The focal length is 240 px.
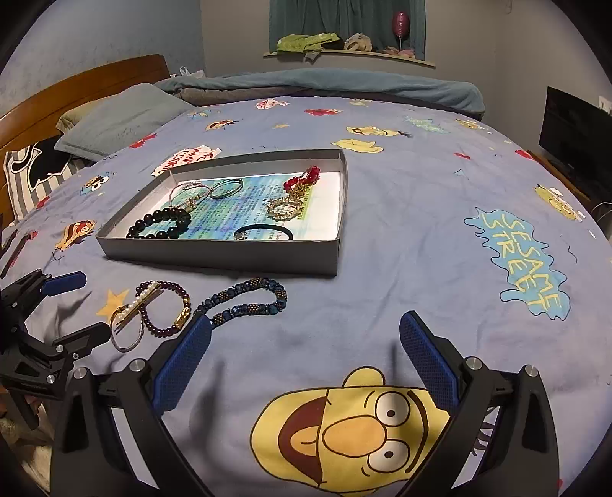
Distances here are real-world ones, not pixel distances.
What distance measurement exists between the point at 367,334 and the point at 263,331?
0.066 meters

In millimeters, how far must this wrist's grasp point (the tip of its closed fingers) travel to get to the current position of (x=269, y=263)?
62

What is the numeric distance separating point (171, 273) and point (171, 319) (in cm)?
5.3

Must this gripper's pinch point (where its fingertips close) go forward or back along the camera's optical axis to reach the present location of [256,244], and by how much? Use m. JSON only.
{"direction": "forward", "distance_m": 0.037}

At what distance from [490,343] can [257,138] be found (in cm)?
54.7

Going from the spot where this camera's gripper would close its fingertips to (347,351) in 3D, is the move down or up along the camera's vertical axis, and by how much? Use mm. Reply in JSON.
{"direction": "down", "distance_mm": 22}

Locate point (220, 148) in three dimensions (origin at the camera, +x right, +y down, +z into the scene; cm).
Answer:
(-18.3, -23.0, 46.9)

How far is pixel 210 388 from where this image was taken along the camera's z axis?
0.121 m

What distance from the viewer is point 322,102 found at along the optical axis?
2.733ft

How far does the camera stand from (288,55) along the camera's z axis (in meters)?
1.640

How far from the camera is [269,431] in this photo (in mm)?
103

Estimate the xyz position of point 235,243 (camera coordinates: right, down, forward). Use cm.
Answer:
(-5.0, -0.5, 16.9)

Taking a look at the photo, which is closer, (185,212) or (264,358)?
(264,358)

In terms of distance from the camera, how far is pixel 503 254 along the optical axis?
7.06 inches

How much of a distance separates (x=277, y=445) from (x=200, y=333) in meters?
0.077

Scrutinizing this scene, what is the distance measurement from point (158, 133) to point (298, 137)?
0.595m

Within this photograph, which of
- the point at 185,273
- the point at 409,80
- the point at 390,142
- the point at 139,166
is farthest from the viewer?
the point at 409,80

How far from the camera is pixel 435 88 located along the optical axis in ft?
2.586

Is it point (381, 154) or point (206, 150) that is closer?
point (381, 154)

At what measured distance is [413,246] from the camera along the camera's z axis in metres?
0.196

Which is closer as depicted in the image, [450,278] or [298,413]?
[298,413]

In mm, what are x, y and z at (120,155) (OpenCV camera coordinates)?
(-598, -315, 551)

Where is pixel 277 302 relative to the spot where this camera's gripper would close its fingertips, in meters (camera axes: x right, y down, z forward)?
(-0.018, -0.001, 0.030)

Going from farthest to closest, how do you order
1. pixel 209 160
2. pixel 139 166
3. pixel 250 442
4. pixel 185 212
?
1. pixel 139 166
2. pixel 209 160
3. pixel 185 212
4. pixel 250 442

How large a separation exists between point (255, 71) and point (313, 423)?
8.370ft

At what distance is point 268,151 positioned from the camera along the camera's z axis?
1.357ft

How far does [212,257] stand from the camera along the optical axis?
0.185m
